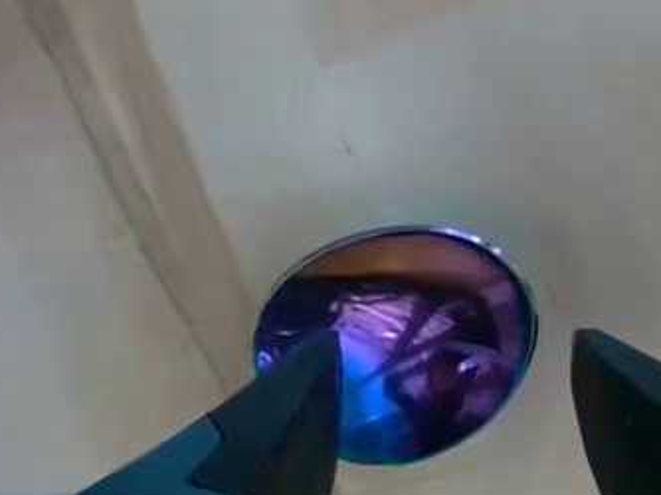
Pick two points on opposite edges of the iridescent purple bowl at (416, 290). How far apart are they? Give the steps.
True size ≈ 4.4 cm
Opposite edges: (321, 249), (486, 425)
Size in the image = √((486 - 321)² + (425 - 249)²) = 241 px
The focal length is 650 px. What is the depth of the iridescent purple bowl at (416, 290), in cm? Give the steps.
Distance = focal length × true size / size in the image = 650 × 4.4 / 241 = 11.9 cm
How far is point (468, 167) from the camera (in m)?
0.121
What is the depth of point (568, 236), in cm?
12.0
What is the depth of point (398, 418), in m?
0.117
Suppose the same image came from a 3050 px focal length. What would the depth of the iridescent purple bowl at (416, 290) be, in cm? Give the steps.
Distance = focal length × true size / size in the image = 3050 × 4.4 / 241 = 55.7 cm
